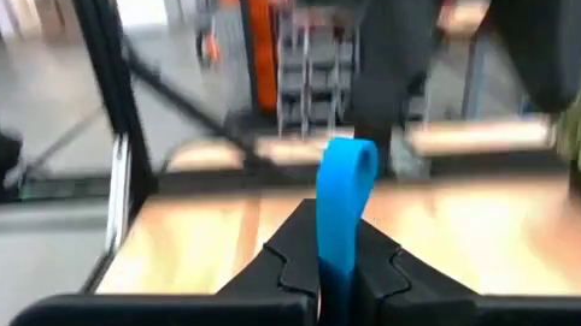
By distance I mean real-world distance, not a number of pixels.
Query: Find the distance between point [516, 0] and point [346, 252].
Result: around 11.4 cm
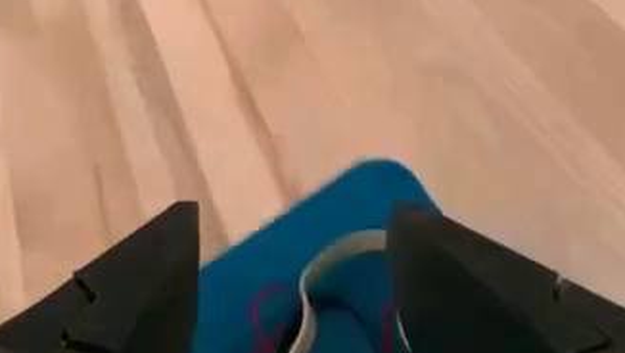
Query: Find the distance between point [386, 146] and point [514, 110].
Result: around 6.8 cm
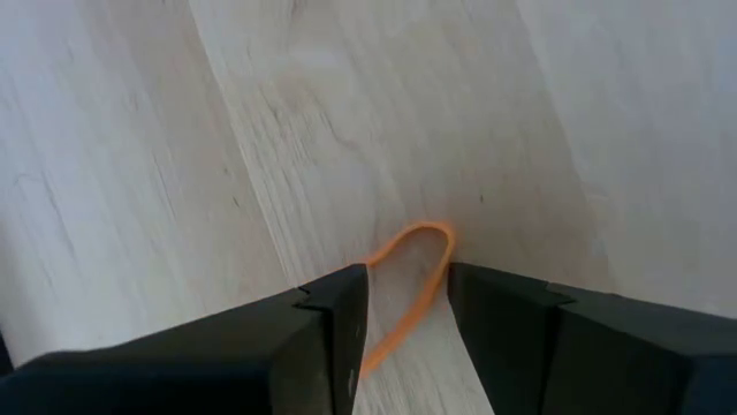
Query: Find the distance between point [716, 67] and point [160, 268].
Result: around 16.6 cm
